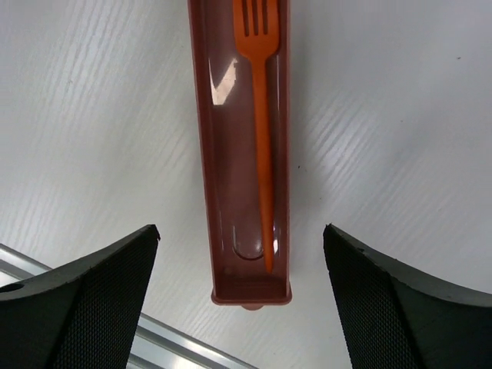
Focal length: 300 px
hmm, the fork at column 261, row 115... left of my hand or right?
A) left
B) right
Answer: B
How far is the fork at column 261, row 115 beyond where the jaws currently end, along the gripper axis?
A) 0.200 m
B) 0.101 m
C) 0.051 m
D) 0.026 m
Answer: C
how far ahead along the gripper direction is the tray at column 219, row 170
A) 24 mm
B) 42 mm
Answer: B
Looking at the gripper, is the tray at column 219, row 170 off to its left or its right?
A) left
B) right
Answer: A
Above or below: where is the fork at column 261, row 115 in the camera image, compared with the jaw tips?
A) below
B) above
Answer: B
